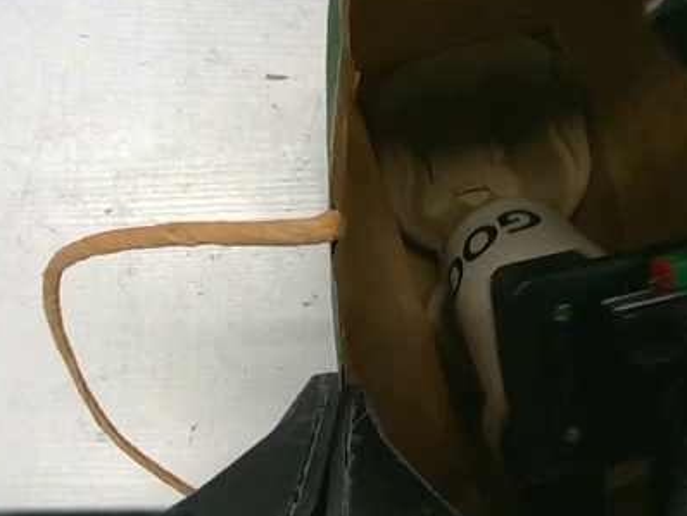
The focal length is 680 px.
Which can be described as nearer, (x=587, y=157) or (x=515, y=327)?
(x=515, y=327)

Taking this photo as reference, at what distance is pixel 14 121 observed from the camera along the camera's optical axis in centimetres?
39.9

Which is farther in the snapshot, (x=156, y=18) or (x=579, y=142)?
(x=156, y=18)

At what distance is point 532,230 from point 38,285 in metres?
0.278

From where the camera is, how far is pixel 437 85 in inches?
13.57

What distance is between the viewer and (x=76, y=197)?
0.398m

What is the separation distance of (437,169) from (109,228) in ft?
0.626

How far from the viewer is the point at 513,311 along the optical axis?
145 millimetres

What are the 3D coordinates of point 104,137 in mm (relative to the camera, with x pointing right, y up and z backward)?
(-137, 69, -400)

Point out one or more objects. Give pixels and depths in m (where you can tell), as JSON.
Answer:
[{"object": "bag", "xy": [384, 327]}, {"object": "cup", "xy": [504, 240], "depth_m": 0.296}]

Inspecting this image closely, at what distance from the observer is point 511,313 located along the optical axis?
14.6cm

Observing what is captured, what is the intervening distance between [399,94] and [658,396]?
234mm

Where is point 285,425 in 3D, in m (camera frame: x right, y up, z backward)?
(-0.010, -0.028, -0.111)

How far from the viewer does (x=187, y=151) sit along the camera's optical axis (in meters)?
0.401

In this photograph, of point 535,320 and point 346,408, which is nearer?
point 346,408

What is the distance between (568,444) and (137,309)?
0.300 metres

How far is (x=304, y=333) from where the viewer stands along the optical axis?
1.305 feet

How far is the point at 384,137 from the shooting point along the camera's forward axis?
1.155 ft
